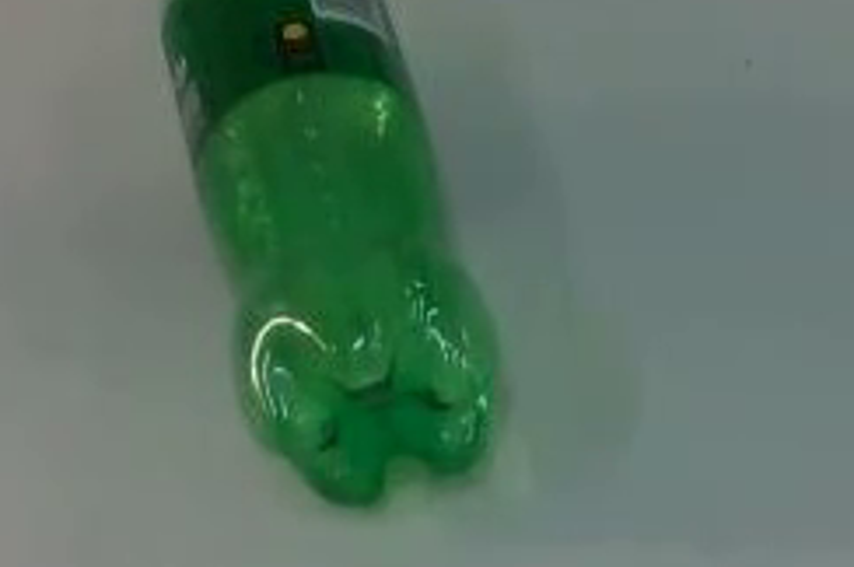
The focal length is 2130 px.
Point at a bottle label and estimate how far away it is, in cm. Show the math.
Location: (288, 8)
Edge pixels: (171, 66), (382, 1)
Apparent size = √((382 − 171)² + (66 − 1)²) = 221 px
Actual size ≈ 5.6 cm
Distance = focal length × actual size ÷ apparent size = 2130 × 5.6 ÷ 221 = 54.0 cm
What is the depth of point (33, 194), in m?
0.60
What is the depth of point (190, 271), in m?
0.57
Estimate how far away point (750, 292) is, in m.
0.56
